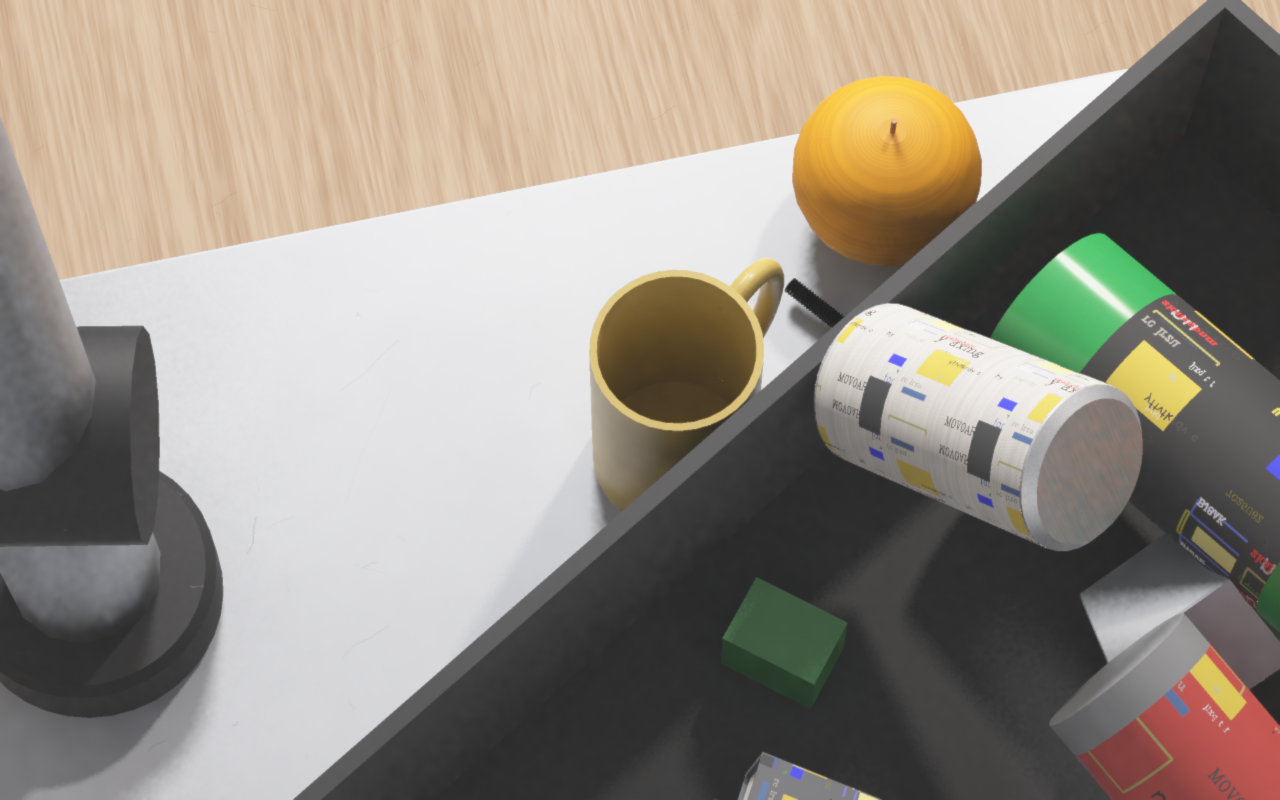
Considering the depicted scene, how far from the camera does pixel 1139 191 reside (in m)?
1.553

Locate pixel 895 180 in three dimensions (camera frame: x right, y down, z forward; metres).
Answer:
(0.108, -0.092, 1.479)

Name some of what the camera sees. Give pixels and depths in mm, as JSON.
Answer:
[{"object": "block", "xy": [783, 642], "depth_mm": 1438}, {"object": "can", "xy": [979, 425], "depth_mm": 1324}]

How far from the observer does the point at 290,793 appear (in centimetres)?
145.2

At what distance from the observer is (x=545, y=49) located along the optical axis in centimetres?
235.1

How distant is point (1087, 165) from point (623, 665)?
287 millimetres

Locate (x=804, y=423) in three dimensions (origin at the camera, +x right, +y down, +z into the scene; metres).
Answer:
(0.068, 0.010, 1.446)

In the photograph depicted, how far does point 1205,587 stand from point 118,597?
0.434 meters

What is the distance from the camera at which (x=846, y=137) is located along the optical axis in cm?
148.6

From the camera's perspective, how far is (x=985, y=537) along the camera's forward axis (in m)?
1.491

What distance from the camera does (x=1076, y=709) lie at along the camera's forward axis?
1.336 m

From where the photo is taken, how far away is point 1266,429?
137.3 centimetres

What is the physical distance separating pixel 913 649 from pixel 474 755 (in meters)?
0.190

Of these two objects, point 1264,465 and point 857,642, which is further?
point 857,642

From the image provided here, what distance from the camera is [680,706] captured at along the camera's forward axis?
1.463 m

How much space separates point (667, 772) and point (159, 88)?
1.014m

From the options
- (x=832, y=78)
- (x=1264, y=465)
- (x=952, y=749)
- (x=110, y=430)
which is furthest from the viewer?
(x=832, y=78)

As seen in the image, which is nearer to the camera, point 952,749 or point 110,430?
point 110,430
